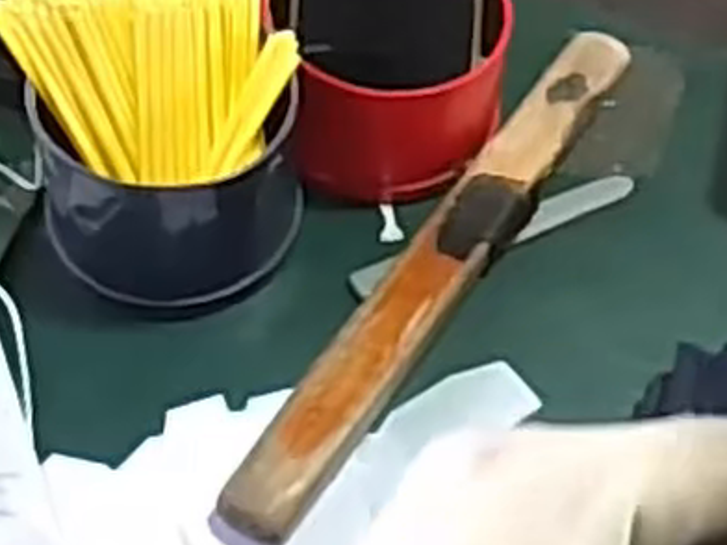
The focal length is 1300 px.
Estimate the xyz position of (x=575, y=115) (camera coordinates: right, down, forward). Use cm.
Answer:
(9.0, -6.6, 54.7)

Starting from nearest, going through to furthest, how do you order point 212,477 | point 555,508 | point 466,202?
point 555,508, point 212,477, point 466,202

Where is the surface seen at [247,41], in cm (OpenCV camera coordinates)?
(-4.4, -8.8, 49.3)

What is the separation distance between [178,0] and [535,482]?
307mm

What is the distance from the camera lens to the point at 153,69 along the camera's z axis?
1.591 feet

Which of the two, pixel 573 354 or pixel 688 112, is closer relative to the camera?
pixel 573 354

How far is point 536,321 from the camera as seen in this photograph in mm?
518

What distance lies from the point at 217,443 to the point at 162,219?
85 mm

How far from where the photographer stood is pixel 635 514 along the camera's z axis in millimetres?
235

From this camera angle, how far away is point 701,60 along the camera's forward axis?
59.4cm

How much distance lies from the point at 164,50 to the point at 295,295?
10.9 cm

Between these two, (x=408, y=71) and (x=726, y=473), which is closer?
(x=726, y=473)

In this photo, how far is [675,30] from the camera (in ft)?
1.992

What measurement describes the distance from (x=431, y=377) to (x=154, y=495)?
11.3 cm

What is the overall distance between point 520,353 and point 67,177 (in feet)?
0.606

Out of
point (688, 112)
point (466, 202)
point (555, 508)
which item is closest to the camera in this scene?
point (555, 508)

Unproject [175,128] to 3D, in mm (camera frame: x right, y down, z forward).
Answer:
(-71, -55, 492)

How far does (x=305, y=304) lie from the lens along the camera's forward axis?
1.692 ft

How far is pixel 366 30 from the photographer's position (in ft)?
1.738

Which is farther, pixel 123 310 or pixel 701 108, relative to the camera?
pixel 701 108

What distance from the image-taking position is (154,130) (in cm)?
48.9

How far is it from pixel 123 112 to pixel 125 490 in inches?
5.48

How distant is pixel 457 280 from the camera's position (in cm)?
49.2
